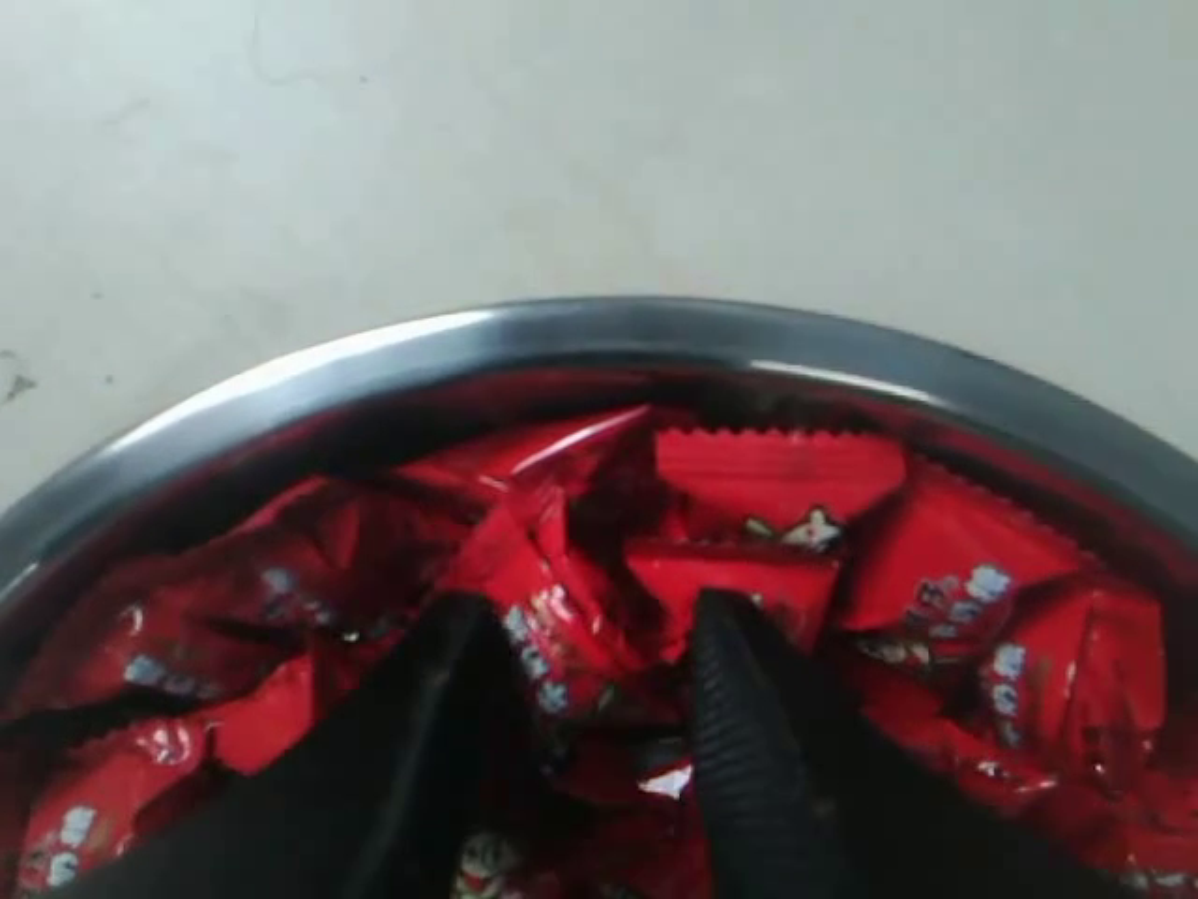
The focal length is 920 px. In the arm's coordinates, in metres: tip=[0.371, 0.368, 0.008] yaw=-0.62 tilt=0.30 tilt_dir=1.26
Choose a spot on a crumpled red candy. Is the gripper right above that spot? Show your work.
Crumpled red candy: pixel (564, 607)
Where the gripper would land: (591, 654)
Error right in the image ≈ -0.003 m
Error up in the image ≈ 0.009 m
Image right, in the arm's axes = (cos(yaw), sin(yaw)) = (cos(-0.62), sin(-0.62)) = (0.814, -0.581)
Image up, in the arm's axes = (-sin(yaw), cos(yaw)) = (0.581, 0.814)
Move = error right × image right + error up × image up = -0.003 × (0.814, -0.581) + 0.009 × (0.581, 0.814) = (0.003, 0.009) m
New position = tip + move = (0.371, 0.368) + (0.003, 0.009) = (0.374, 0.377) m
Length of the move = √(0.003² + 0.009²) = 0.009 m
Lined up (within 0.02 m)? 0.009 < 0.02, so yes
